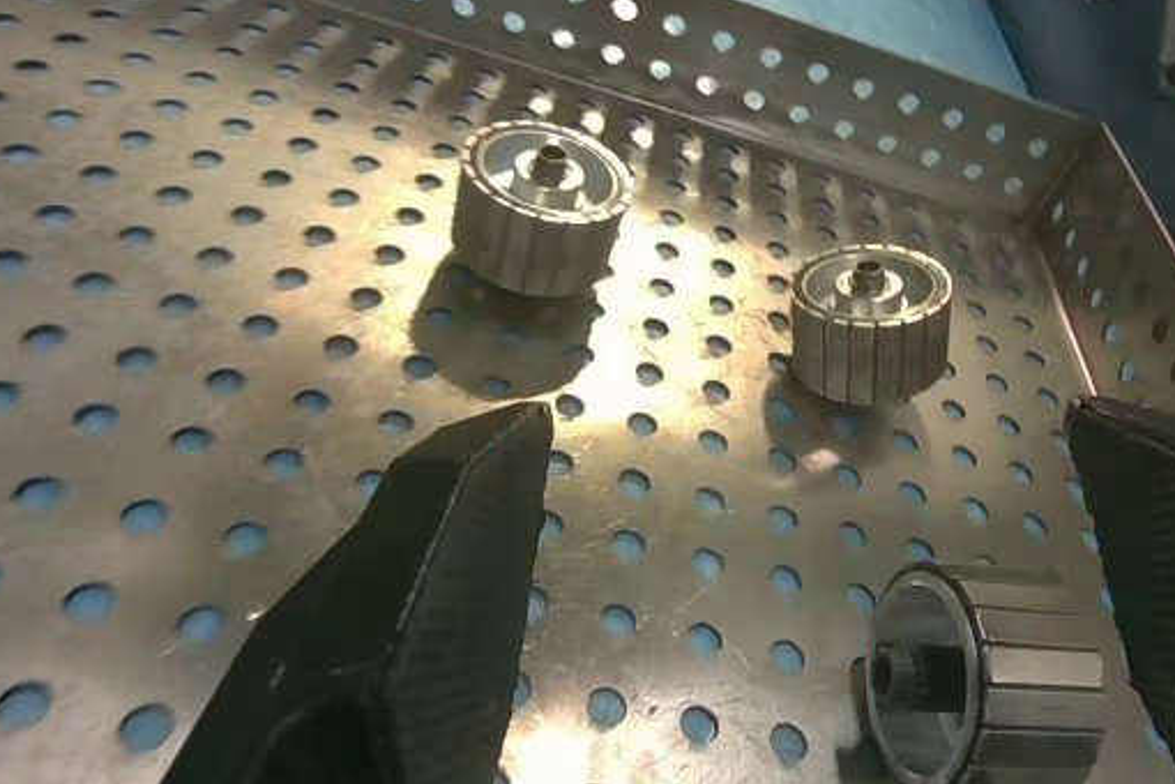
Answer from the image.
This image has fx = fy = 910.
### Suppose the image is rotated so its left edge becomes the top edge. Would the ridged metal roller be below or above the ridged silver cylinder at x=1010, y=725?
above

### Which side of the ridged metal roller needs a block so the ridged silver cylinder at x=1010, y=725 can't slide sideways into it, right or left, from the camera's view?
right

### Working up from the photo's lower edge, would the ridged silver cylinder at x=1010, y=725 be met later than the ridged metal roller?
no

